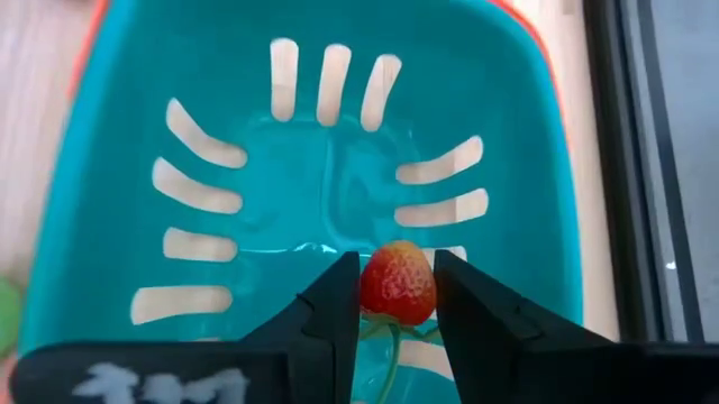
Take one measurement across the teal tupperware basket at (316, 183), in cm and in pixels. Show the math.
True size ≈ 16.4 cm
Opposite edges: (55, 177), (567, 150)
Size in pixels = √((567 − 55)² + (177 − 150)²) = 513 px
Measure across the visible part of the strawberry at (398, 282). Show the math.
True size ≈ 2.2 cm
Opposite edges: (398, 241), (398, 321)
Size in pixels = 321 − 241 = 80 px
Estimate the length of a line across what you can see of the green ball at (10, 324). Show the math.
True size ≈ 2.9 cm
Opposite edges: (10, 284), (10, 347)
Size in pixels = 347 − 284 = 63 px
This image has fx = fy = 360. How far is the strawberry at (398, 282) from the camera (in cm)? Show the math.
Distance from the camera = focal length × true size / size in pixels = 360 × 2.2 / 80 = 9.9 cm
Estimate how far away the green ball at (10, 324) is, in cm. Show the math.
Distance from the camera = focal length × true size / size in pixels = 360 × 2.9 / 63 = 16.6 cm
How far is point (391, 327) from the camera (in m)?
0.10
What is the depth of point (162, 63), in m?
0.14
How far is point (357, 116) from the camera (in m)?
0.22
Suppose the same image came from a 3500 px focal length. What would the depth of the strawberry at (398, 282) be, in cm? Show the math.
Distance from the camera = focal length × true size / size in pixels = 3500 × 2.2 / 80 = 96.3 cm
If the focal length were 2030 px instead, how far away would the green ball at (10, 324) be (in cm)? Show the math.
Distance from the camera = focal length × true size / size in pixels = 2030 × 2.9 / 63 = 93.4 cm
